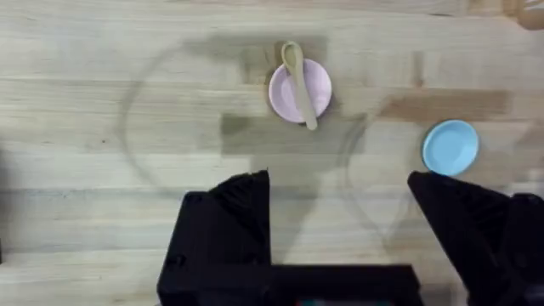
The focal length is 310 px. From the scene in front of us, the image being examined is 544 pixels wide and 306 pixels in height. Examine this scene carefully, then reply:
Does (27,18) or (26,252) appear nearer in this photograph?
(27,18)

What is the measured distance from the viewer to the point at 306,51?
388mm

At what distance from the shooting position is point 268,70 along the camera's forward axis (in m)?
0.389

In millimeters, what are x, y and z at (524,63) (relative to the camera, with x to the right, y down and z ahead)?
(344, -125, 417)

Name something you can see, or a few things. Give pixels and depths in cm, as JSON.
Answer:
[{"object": "spoon", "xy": [298, 82], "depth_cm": 38.8}, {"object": "pink plate", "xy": [316, 83], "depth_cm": 39.1}]

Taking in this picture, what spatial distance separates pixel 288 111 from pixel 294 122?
1.9 centimetres

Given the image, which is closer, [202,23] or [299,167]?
[202,23]

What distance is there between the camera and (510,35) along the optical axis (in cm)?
40.6

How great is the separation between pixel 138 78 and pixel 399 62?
330mm

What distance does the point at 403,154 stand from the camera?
43.4cm

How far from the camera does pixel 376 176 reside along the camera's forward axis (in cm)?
43.8

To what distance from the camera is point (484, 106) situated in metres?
0.427

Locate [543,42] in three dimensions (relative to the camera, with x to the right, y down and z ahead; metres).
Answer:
(0.365, -0.151, 0.412)

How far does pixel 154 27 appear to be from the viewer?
0.365m

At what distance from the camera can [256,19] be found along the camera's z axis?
373mm

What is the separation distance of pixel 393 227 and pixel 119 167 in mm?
395

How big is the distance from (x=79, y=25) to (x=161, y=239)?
0.284 metres

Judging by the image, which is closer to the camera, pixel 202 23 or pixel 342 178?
pixel 202 23
